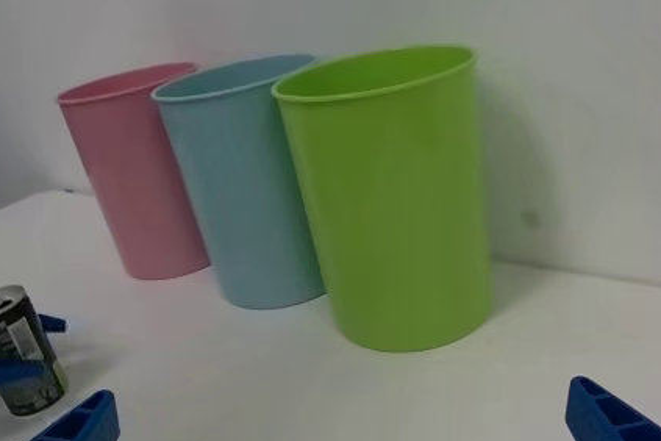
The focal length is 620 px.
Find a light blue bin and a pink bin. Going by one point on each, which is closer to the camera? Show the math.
Light blue bin: at (228, 141), depth ~ 53.8 cm
Pink bin: at (125, 149), depth ~ 64.9 cm
Depths: 53.8 < 64.9
Closer: light blue bin
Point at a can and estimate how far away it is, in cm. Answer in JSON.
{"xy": [5, 322], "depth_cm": 49.9}
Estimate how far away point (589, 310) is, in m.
0.520
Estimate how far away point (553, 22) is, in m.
0.488
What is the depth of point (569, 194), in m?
0.550
